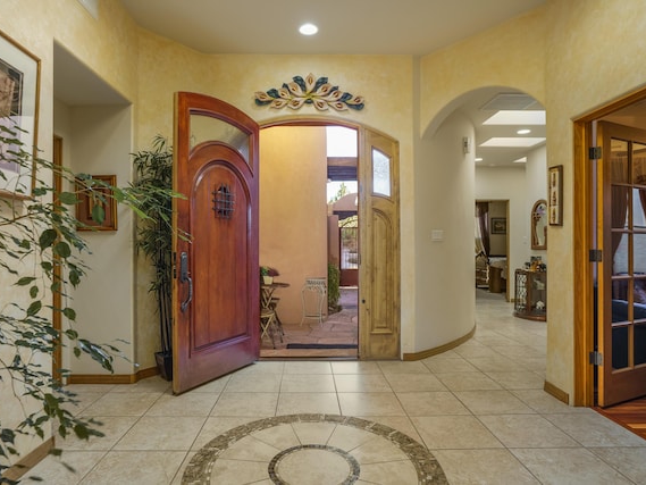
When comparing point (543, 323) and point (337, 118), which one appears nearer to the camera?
point (337, 118)

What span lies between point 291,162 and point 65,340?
13.1 feet

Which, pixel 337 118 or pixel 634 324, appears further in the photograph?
pixel 337 118

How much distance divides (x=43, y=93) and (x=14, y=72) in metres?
0.29

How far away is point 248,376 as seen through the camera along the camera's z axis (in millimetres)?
3738

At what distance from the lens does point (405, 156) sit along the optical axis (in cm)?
429

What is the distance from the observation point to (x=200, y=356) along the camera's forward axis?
3427mm

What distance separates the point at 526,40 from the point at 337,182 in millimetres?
8223

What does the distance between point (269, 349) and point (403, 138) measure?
2779 mm

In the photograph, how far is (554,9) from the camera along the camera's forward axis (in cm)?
328

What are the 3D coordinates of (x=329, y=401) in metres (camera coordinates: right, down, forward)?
(0.05, 1.22, 3.17)

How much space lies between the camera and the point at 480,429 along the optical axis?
8.95 ft

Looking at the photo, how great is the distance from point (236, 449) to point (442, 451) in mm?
1214

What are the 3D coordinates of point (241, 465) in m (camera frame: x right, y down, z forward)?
(-0.45, 1.23, 2.26)

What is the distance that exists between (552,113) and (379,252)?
1.95m

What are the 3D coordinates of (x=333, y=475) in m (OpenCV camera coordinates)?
(0.05, 1.22, 2.17)

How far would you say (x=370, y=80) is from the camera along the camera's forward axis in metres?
4.24

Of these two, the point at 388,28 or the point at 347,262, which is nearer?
the point at 388,28

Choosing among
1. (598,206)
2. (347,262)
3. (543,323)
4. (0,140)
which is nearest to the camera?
(0,140)

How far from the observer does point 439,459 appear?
7.73ft

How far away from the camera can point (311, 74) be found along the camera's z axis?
4.21m

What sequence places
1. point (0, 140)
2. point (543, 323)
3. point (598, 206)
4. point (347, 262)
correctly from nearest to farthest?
1. point (0, 140)
2. point (598, 206)
3. point (543, 323)
4. point (347, 262)

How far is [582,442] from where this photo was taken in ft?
8.47
